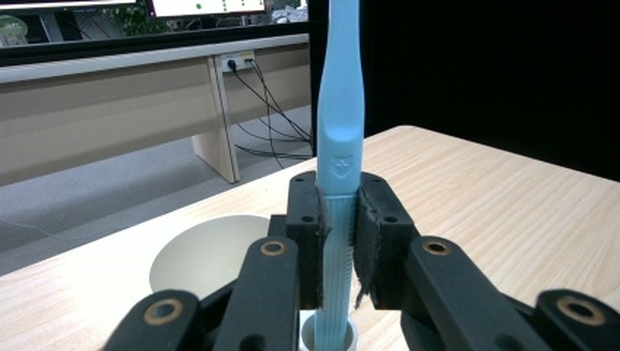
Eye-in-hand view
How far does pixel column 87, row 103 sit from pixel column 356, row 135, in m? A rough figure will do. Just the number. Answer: 1.38
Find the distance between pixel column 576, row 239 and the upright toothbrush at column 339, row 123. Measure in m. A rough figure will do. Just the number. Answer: 0.33
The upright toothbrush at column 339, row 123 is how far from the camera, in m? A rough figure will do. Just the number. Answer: 0.08
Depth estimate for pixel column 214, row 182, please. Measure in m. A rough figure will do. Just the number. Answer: 1.74
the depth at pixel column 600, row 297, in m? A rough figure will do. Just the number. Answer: 0.24
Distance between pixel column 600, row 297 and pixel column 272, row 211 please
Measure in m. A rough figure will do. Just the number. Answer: 0.29
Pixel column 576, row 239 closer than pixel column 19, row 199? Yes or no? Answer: Yes
